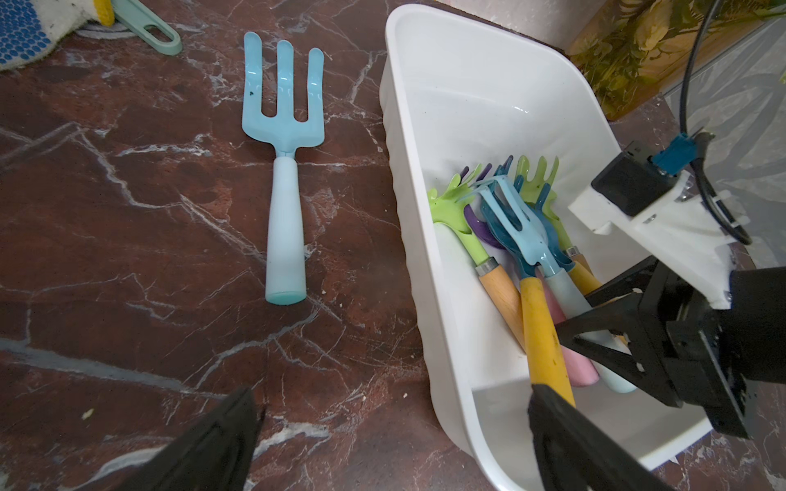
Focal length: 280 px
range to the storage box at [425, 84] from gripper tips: 11.9 inches
